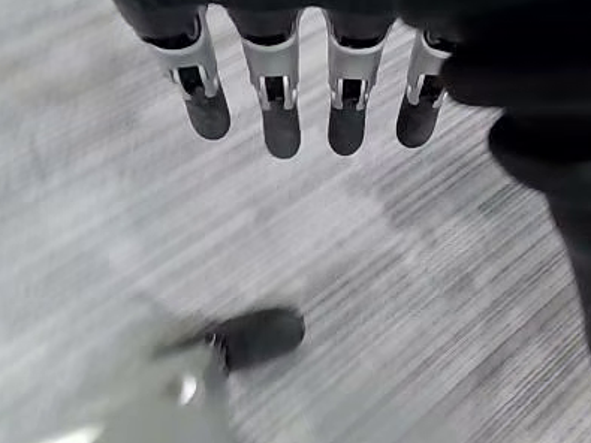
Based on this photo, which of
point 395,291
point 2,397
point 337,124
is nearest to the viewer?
point 337,124

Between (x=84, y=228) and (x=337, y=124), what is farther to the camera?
(x=84, y=228)

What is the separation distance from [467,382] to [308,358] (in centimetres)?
20.2

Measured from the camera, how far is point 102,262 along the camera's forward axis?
0.510 metres

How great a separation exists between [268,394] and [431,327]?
0.697 ft

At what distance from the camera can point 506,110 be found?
6.7 centimetres

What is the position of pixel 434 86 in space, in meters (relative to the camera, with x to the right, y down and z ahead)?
(0.050, -0.049, 0.164)

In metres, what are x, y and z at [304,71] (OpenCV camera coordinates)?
(0.012, -0.189, 0.581)

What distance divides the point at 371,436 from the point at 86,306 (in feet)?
1.141

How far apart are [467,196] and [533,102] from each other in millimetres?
584

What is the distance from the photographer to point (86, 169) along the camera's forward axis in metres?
0.518

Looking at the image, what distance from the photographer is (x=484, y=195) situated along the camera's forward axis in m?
0.614

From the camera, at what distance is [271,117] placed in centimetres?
18.0

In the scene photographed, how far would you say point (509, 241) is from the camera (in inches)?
24.10

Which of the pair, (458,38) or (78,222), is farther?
(78,222)

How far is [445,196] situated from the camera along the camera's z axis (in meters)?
0.602

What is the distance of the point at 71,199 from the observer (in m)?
0.512

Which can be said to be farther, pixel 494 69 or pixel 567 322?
pixel 567 322

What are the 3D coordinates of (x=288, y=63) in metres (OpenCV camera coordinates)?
(-0.002, -0.050, 0.147)

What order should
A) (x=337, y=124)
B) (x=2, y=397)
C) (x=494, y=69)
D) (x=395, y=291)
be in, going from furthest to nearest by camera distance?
(x=395, y=291)
(x=2, y=397)
(x=337, y=124)
(x=494, y=69)

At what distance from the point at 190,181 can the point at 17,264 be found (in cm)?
19.3

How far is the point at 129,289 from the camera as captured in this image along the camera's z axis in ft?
1.678

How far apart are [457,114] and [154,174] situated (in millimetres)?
397
